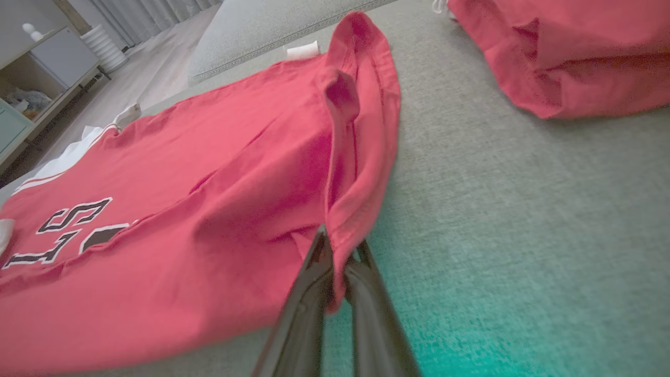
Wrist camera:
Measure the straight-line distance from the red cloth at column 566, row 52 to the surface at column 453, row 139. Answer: 5.3 cm
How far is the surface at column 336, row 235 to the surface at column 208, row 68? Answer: 52.3 cm
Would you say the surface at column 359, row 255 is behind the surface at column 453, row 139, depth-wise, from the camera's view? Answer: no
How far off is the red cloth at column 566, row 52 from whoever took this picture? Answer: 9.8 cm
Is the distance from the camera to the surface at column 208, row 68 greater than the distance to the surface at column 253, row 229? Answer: yes
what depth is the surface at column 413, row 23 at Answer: 21.2 cm
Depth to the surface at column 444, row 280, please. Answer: 9.4 cm
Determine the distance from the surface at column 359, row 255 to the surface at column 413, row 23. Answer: 22.0 cm
